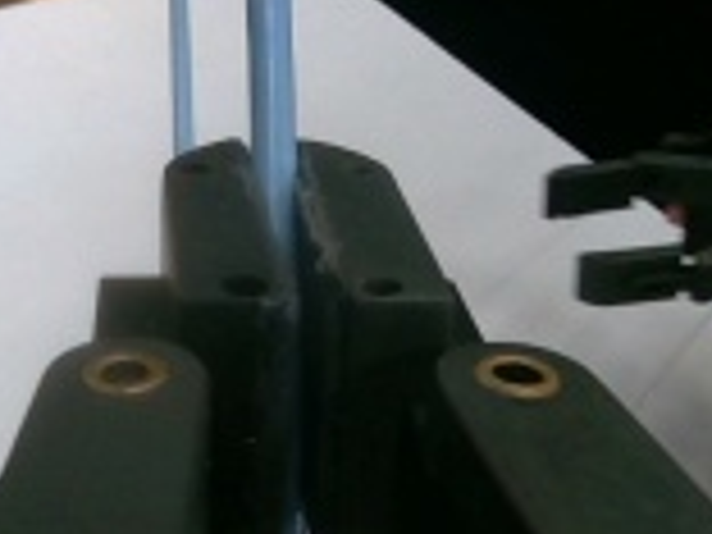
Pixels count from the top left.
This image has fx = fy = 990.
Identify whichever of the spot at (549, 25) and the spot at (422, 189) lies farther from the camera.
the spot at (549, 25)
please estimate depth for the spot at (198, 79)
Measure in centimetres.
about 57.0 cm
which one is more distant the spot at (203, 212) or the spot at (2, 376)
the spot at (2, 376)
From this vantage point, how far off is the spot at (253, 267)? Measure in centimetres.
about 9.2 cm
I'd like the distance from the camera to the spot at (417, 481). Measure in centimetres.
about 8.6 cm
